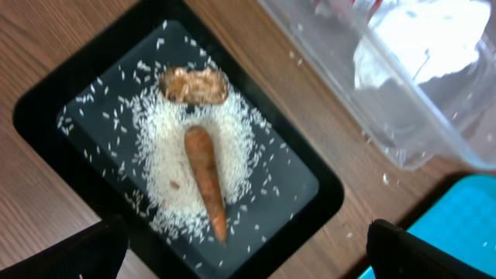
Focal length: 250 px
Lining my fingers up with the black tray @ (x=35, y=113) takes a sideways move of 20 cm left.
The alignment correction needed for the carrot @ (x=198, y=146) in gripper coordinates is 5 cm left and 4 cm down.
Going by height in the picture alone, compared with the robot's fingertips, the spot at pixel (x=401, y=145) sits higher.
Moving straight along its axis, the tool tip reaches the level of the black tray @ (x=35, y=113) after 15 cm.
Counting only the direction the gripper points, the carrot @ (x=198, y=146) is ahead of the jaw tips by 14 cm.
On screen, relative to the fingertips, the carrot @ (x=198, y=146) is higher.
